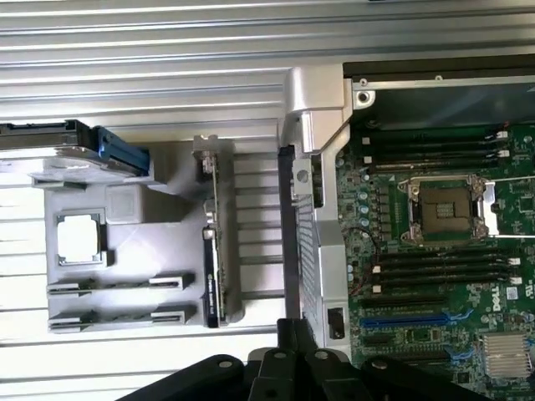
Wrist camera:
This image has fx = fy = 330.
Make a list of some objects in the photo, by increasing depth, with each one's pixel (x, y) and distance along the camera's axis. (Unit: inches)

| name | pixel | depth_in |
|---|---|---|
| hard drive | [73, 151] | 9.2 |
| green motherboard | [438, 225] | 14.2 |

